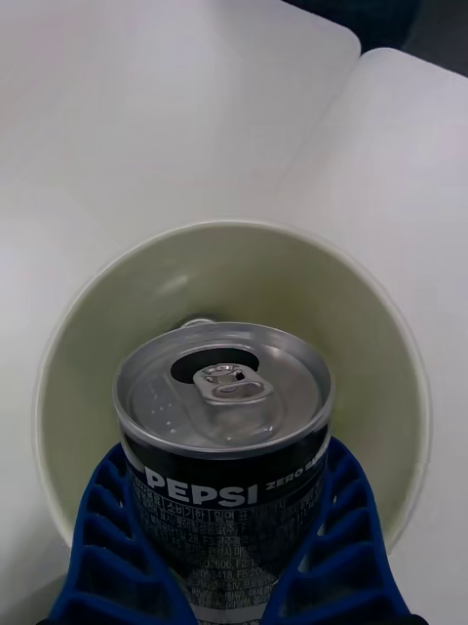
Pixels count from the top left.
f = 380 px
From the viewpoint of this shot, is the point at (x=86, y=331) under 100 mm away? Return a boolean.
false
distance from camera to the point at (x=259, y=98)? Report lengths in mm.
~502 mm
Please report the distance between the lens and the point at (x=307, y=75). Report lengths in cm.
~50.7 cm
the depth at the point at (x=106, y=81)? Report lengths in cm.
~51.8 cm
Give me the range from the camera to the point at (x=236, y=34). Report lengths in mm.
~526 mm
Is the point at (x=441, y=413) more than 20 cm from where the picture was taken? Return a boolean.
true
